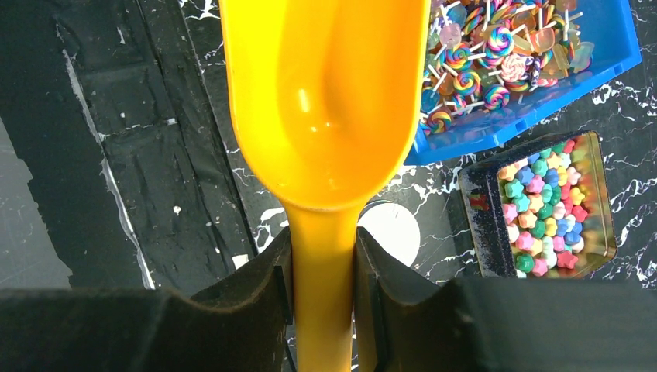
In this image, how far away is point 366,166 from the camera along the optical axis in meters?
0.108

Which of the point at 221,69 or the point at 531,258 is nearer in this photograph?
the point at 221,69

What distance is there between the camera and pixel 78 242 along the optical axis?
270 mm

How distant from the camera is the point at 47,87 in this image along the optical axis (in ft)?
0.845

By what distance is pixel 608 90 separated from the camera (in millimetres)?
479

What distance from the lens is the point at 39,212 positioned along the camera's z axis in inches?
10.24

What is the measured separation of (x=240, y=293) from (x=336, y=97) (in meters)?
0.070

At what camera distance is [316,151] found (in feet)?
0.367

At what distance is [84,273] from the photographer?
27.2cm

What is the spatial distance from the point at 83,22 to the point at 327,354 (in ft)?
1.018

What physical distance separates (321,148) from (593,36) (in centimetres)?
37.9

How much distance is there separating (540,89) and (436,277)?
0.229 m

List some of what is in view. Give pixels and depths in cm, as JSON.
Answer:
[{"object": "scoop", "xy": [326, 100], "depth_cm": 11.4}]

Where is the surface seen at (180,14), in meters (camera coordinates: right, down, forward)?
(-0.130, -0.153, 0.290)

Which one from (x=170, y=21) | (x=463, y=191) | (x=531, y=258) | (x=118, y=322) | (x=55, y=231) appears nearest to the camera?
(x=118, y=322)

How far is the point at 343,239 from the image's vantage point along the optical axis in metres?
0.110

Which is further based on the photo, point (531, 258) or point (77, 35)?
point (531, 258)

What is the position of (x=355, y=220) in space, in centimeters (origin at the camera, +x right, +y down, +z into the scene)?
(0.8, 1.0, 11.0)
